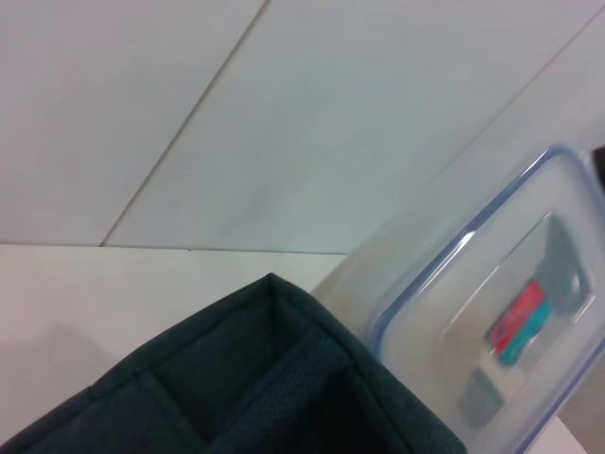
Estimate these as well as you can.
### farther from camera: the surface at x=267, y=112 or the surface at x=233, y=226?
surface at x=233, y=226

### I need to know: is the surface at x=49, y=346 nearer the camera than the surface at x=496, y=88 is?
yes

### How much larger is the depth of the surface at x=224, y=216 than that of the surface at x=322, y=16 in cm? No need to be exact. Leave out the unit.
14

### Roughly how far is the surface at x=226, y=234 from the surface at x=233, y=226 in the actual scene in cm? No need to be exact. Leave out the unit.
1

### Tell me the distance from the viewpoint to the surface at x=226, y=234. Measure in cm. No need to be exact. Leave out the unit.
55

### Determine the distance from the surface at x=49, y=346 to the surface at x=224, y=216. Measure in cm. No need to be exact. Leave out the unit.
20

